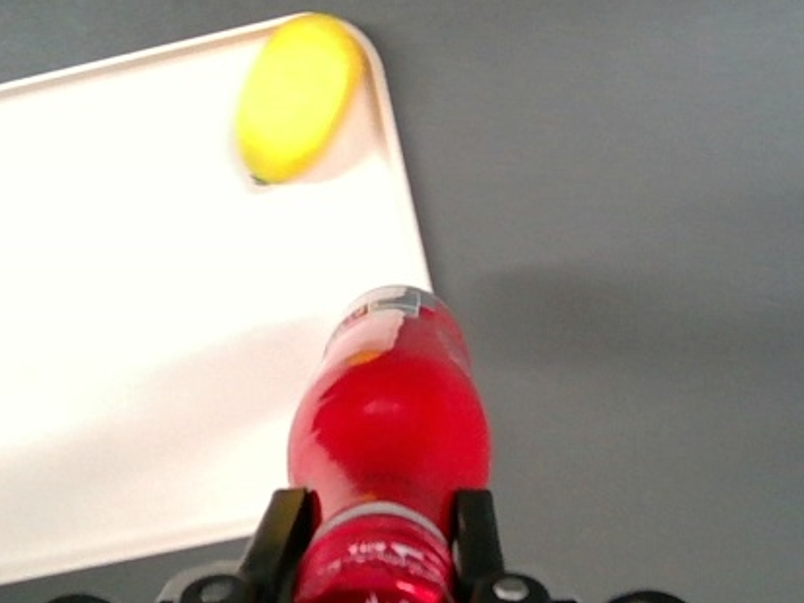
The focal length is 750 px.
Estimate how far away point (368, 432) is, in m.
0.16
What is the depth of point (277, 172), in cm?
35.3
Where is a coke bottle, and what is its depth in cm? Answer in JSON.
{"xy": [392, 428], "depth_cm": 16.1}
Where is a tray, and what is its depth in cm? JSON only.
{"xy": [63, 321], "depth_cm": 39.7}
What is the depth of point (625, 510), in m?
0.42
